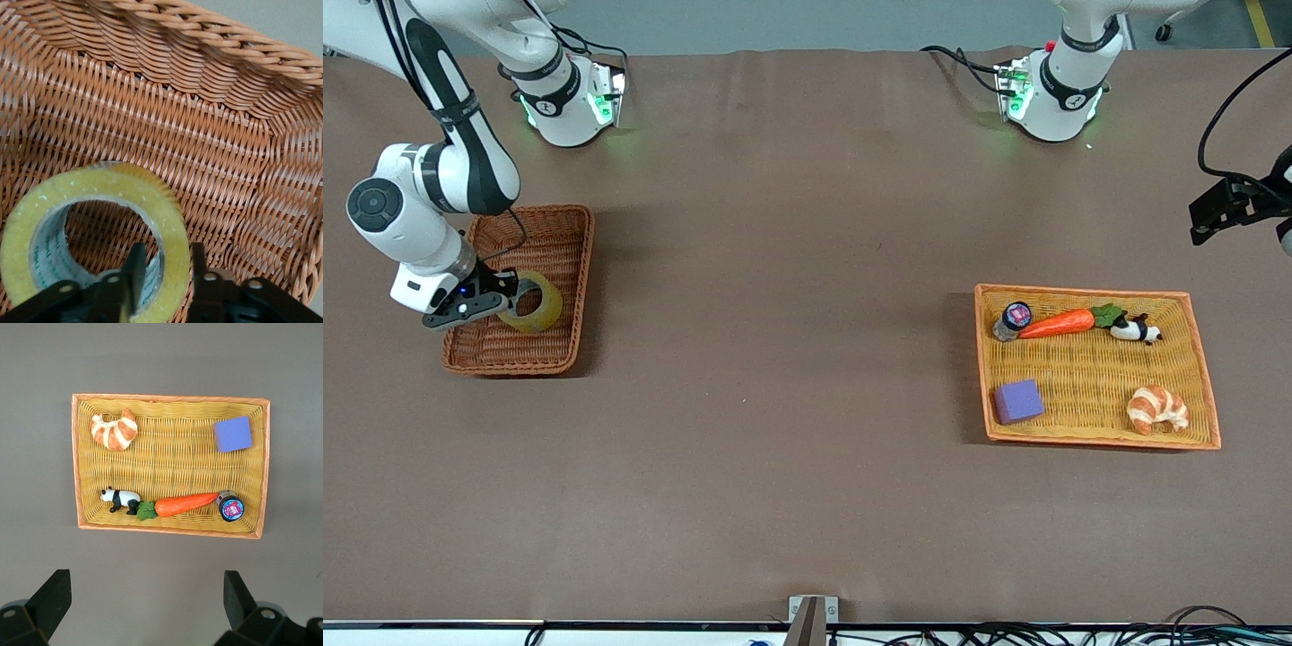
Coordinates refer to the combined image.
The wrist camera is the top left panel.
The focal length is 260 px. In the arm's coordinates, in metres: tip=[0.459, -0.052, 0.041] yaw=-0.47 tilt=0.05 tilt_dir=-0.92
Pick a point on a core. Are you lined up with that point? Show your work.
Core: at (54, 249)
Where the gripper would land: (168, 257)
Offset right in the image ≈ -0.081 m
Offset up in the image ≈ -0.004 m
Image right, in the arm's axes = (cos(yaw), sin(yaw)) = (cos(-0.47), sin(-0.47)) = (0.892, -0.453)
Image up, in the arm's axes = (-sin(yaw), cos(yaw)) = (0.453, 0.892)
Move = offset right · image right + offset up · image up = -0.081 · (0.892, -0.453) + (-0.004) · (0.453, 0.892) = (-0.074, 0.033) m
Target = tip + move = (0.459, -0.052) + (-0.074, 0.033) = (0.385, -0.019) m
Distance to move = √((-0.074)² + 0.033²) = 0.081 m
Lined up (within 0.02 m)? 0.081 ≥ 0.02, so no
